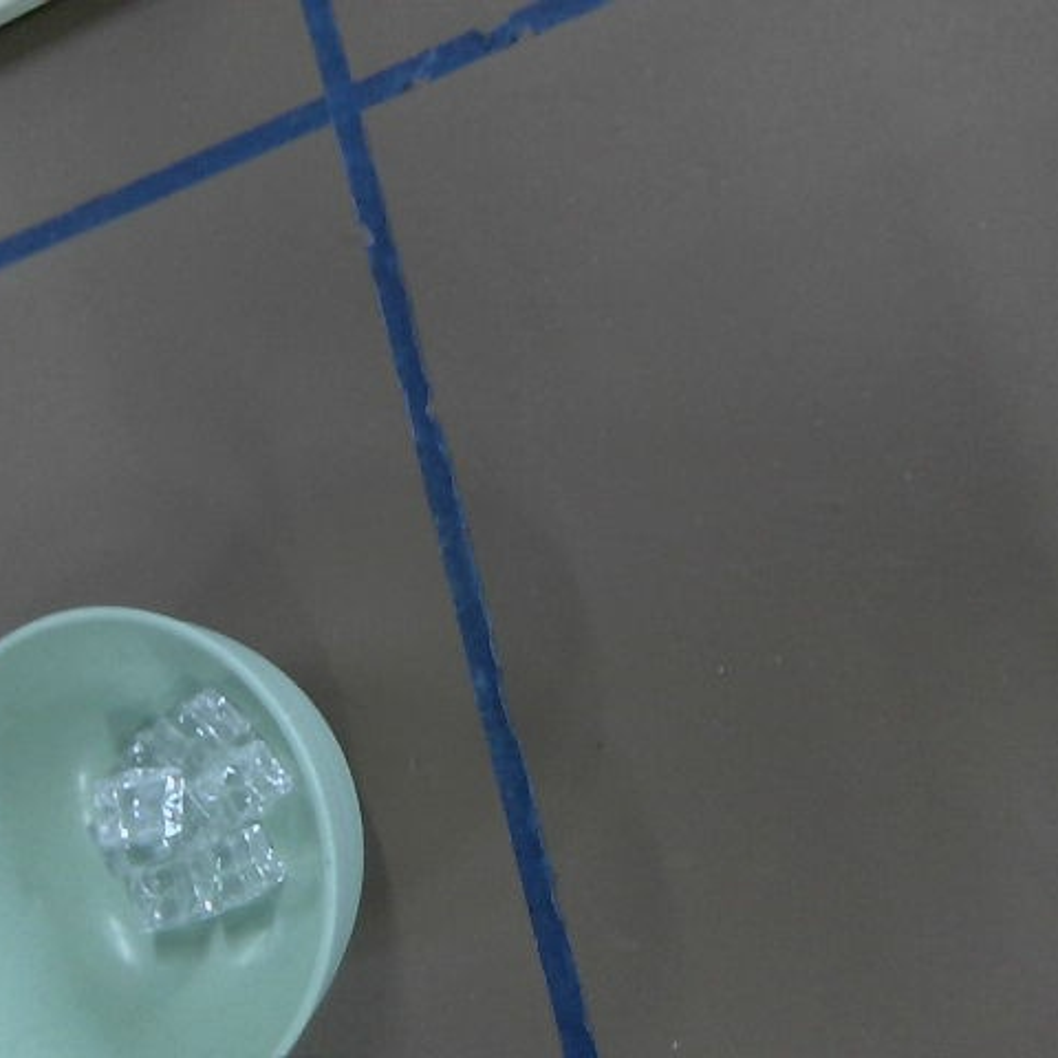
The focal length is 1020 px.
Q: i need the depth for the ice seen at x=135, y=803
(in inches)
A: 12.4 in
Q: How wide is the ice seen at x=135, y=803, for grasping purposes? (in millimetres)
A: 30 mm
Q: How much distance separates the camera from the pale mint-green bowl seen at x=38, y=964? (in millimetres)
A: 304 mm
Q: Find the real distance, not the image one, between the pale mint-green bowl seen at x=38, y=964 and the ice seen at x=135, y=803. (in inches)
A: 2.1 in
